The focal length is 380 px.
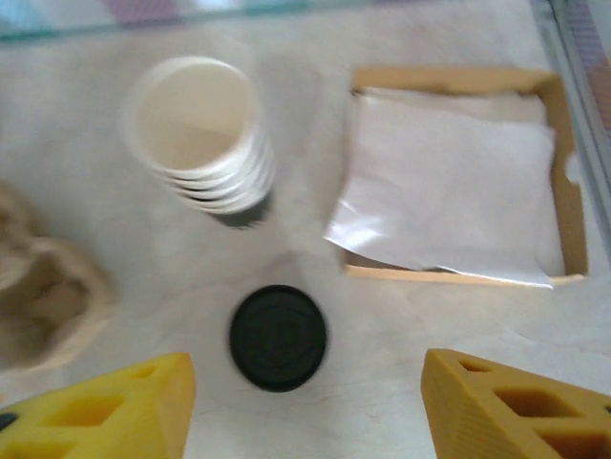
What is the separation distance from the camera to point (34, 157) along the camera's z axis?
44.5cm

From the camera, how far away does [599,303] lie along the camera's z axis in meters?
0.371

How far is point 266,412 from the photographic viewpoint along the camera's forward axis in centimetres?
35.9

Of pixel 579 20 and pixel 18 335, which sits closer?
pixel 18 335

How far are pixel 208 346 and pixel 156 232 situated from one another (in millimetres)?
137

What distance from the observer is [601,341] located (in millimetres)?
362

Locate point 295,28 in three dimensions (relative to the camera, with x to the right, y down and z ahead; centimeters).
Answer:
(-0.7, -26.0, 47.8)

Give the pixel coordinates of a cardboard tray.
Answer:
(563, 143)

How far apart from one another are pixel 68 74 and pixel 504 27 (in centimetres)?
55.5

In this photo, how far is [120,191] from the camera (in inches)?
16.85

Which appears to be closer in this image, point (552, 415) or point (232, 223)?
point (552, 415)

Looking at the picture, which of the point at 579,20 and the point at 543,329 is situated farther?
the point at 579,20

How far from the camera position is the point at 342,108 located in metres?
0.444

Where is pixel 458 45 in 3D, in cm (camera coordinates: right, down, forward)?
(19.5, -22.9, 46.0)

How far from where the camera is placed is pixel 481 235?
1.200 ft

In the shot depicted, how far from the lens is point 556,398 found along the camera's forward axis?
67mm

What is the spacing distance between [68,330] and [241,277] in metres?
0.161

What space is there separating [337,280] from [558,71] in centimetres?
38.9
